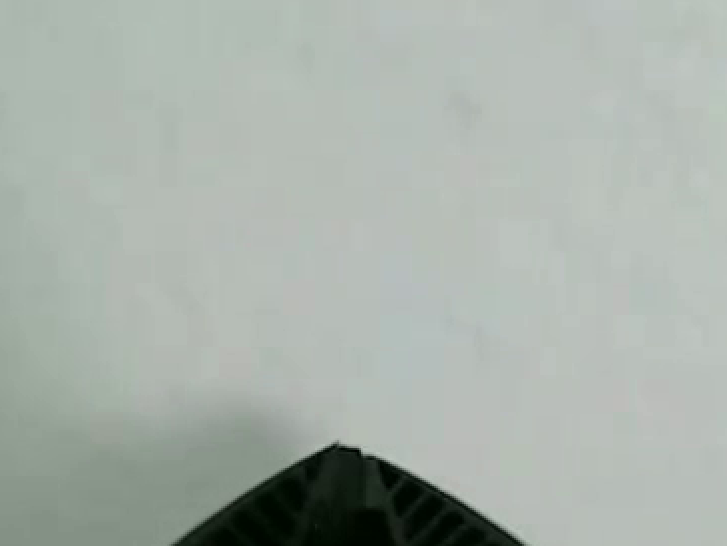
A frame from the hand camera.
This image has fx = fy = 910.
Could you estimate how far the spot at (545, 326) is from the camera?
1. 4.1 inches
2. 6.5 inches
2
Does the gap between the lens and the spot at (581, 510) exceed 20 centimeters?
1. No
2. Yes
1
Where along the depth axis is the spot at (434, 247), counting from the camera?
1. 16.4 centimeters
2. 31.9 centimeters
1
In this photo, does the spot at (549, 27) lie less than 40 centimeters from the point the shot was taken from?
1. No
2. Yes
2
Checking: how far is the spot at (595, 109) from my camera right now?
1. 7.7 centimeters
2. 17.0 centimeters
2
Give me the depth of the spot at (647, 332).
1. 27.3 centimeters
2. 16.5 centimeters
2
